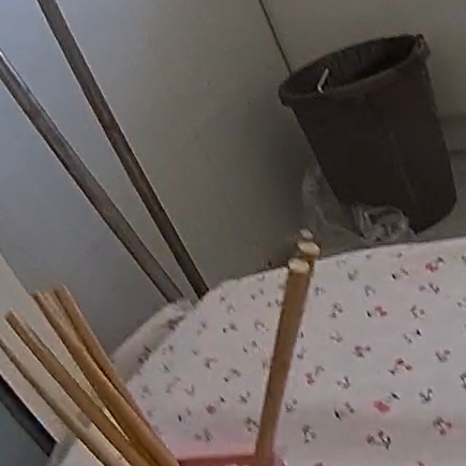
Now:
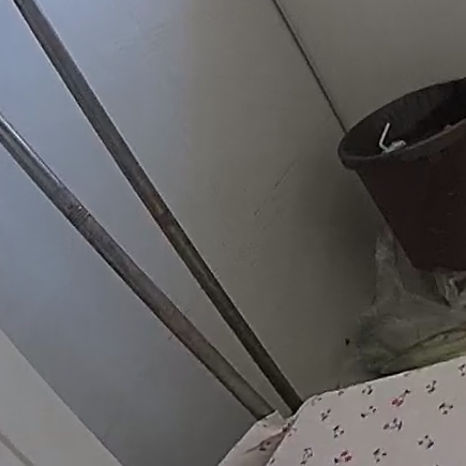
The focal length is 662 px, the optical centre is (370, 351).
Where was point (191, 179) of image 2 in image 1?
[141, 100]
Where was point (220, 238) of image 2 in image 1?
[161, 155]
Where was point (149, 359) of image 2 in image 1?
[85, 249]
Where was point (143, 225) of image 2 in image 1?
[93, 134]
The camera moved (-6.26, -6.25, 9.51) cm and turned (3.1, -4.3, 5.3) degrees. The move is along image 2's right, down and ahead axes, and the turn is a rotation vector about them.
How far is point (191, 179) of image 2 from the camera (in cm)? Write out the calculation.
In image 1: (141, 100)
Lens distortion: too large to triangulate
Depth ≈ 80.6 cm
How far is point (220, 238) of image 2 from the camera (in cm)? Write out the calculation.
In image 1: (161, 155)
Lens distortion: too large to triangulate
Depth ≈ 84.0 cm
